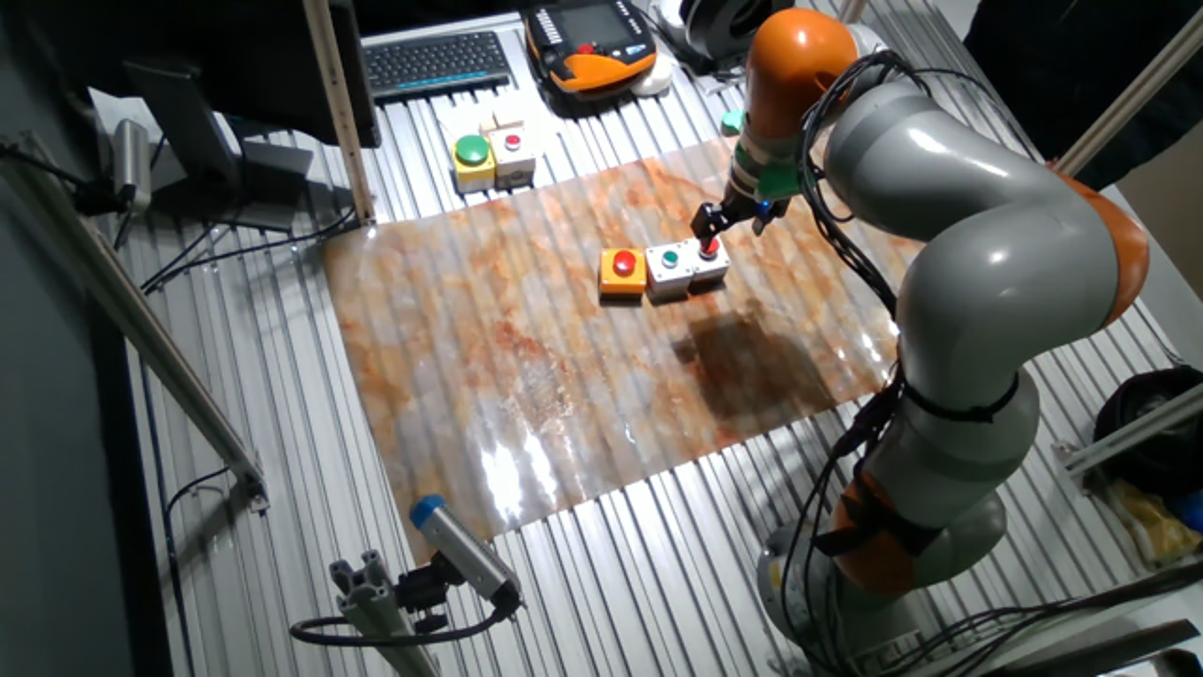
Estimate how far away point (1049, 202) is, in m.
0.73
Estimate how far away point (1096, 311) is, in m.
0.71
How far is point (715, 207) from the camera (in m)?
1.24
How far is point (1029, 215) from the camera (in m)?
0.73
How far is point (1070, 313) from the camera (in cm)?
70.4
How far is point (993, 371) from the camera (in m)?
0.74
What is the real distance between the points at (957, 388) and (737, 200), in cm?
52.4
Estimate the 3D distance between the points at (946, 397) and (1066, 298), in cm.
13.8
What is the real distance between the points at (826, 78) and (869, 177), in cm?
17.7
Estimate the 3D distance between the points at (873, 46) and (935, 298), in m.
0.42
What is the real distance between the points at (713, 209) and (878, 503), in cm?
49.6
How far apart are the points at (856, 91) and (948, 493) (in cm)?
46.7
